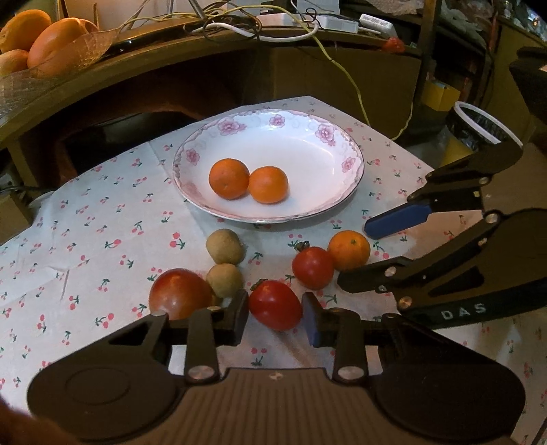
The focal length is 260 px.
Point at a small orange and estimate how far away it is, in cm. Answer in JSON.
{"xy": [228, 175], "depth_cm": 21.0}
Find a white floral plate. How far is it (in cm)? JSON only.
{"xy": [320, 158], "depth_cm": 26.6}
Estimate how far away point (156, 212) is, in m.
0.230
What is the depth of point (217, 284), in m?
0.165
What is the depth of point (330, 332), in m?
0.100
